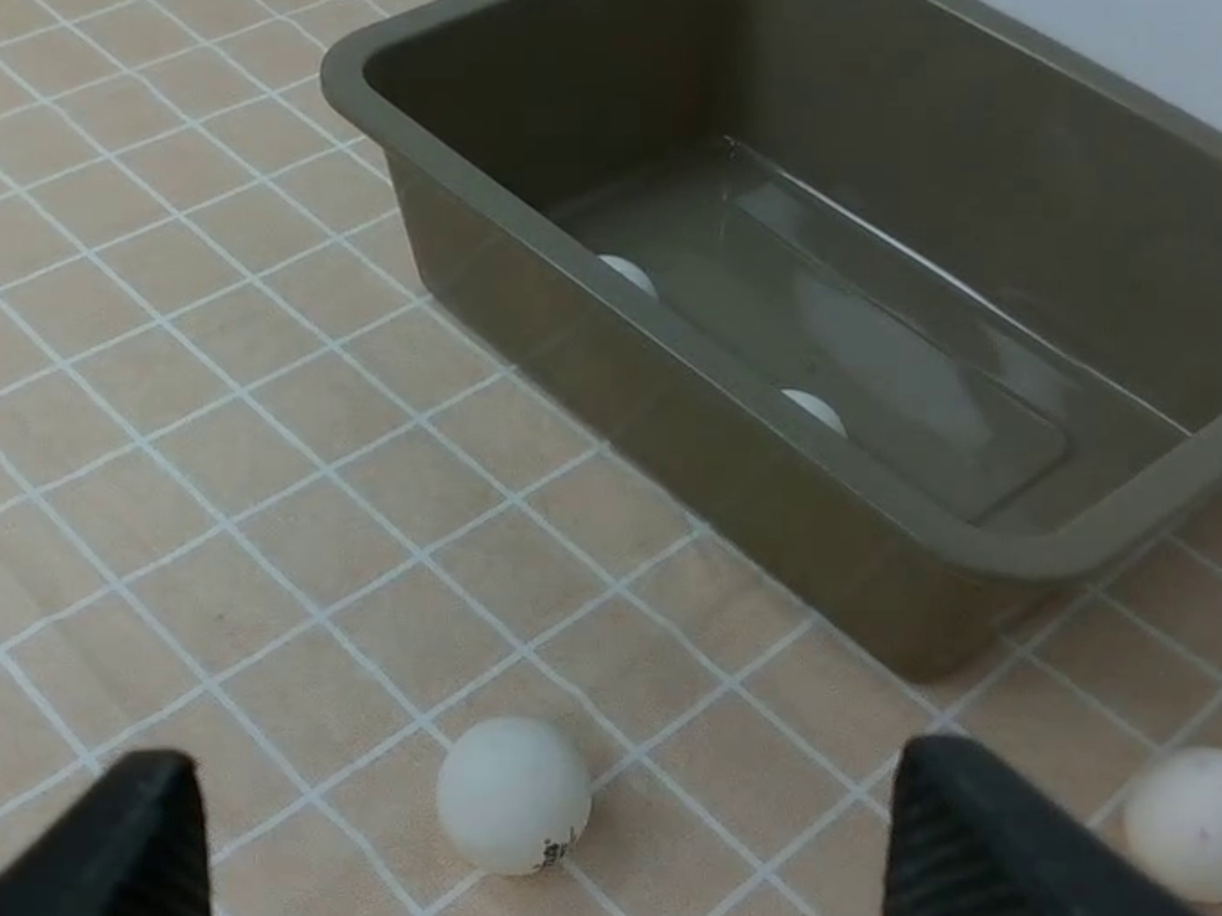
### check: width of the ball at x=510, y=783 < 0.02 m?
no

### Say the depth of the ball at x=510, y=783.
16.1 in

